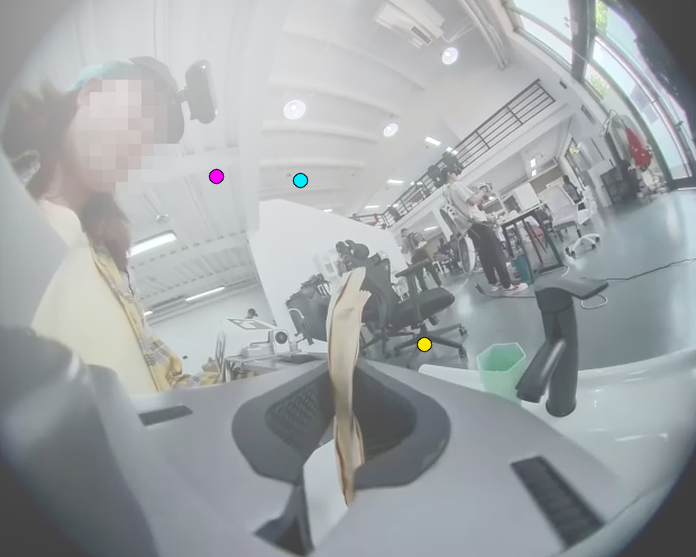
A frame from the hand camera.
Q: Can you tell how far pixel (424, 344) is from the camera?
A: Looks like 4.1 ft.
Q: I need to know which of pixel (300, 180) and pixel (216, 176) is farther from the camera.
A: pixel (300, 180)
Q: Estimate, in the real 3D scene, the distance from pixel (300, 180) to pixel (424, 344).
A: roughly 23.3 ft
